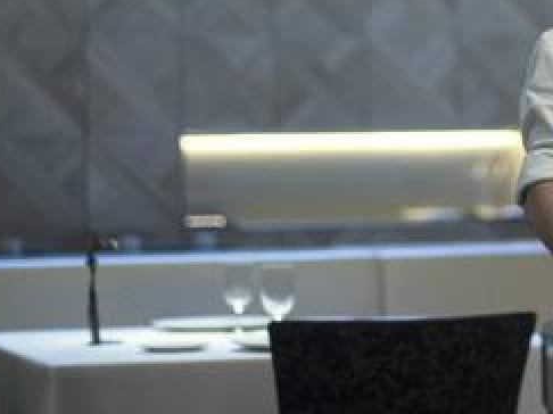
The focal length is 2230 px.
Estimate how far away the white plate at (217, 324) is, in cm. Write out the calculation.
Opposite edges: (151, 322), (268, 322)
Physical size ≈ 23.2 cm
Size in pixels = 268 - 151 = 117 px
Depth = focal length * physical size / size in pixels = 2230 * 23.2 / 117 = 442.2 cm
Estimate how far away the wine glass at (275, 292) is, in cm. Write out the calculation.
Opposite edges: (277, 264), (277, 320)
Physical size ≈ 10.5 cm
Size in pixels = 320 - 264 = 56 px
Depth = focal length * physical size / size in pixels = 2230 * 10.5 / 56 = 418.1 cm
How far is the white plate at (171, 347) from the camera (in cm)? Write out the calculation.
Opposite edges: (140, 347), (208, 347)
Physical size ≈ 12.2 cm
Size in pixels = 208 - 140 = 68 px
Depth = focal length * physical size / size in pixels = 2230 * 12.2 / 68 = 400.1 cm
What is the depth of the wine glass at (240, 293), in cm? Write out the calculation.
Opposite edges: (238, 265), (238, 330)
Physical size ≈ 12.6 cm
Size in pixels = 330 - 265 = 65 px
Depth = focal length * physical size / size in pixels = 2230 * 12.6 / 65 = 432.3 cm
